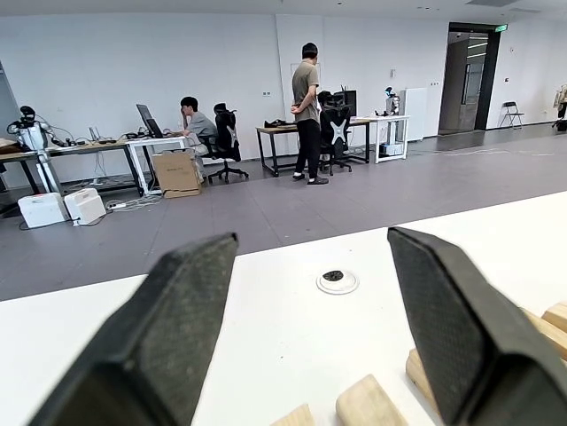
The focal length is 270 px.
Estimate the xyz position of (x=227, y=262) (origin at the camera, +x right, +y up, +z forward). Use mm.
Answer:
(-23, -12, 91)

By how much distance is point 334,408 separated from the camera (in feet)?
0.720

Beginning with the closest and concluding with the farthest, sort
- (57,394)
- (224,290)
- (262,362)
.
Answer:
(57,394), (224,290), (262,362)

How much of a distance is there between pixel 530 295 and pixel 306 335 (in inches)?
11.12

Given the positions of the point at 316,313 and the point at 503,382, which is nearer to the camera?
the point at 503,382

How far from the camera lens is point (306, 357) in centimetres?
27.4

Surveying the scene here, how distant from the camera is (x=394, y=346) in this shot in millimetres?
280

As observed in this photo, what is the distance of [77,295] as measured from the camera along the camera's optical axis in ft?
1.299

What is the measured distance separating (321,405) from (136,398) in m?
0.215

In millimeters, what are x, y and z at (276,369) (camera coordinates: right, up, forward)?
(-16, -139, 264)

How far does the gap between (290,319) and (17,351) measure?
12.75 inches

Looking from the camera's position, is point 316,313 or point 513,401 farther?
point 316,313

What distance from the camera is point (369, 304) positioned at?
342 millimetres

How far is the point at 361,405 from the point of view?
0.207m

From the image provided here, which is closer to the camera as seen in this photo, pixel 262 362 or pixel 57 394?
pixel 57 394

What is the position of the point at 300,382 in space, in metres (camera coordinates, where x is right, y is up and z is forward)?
(0.007, -0.143, 0.248)

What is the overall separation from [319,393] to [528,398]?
0.221 metres

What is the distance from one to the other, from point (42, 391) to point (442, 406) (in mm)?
370

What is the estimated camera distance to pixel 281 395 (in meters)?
0.238

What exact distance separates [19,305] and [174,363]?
0.498 metres

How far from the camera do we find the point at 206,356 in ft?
0.241

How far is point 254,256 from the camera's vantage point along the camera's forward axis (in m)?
0.452

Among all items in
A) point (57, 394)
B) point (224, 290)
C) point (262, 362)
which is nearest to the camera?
point (57, 394)
